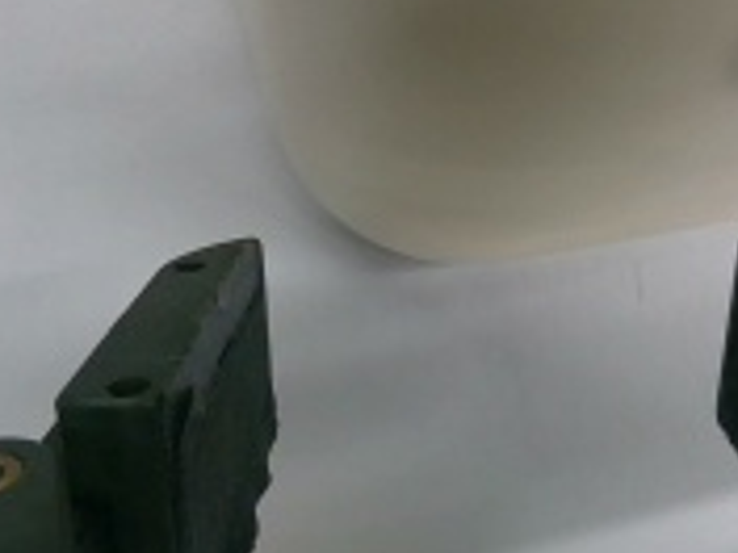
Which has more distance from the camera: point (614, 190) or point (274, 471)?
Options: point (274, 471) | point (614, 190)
point (274, 471)

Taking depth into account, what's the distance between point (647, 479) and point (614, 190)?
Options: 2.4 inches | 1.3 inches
2.4 inches

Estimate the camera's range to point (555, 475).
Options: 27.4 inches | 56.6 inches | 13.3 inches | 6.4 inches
6.4 inches

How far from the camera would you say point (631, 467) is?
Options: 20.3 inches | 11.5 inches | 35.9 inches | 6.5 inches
6.5 inches

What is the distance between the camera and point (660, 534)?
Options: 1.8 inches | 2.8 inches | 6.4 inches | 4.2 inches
6.4 inches

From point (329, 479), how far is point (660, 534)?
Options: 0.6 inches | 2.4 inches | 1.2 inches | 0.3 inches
2.4 inches

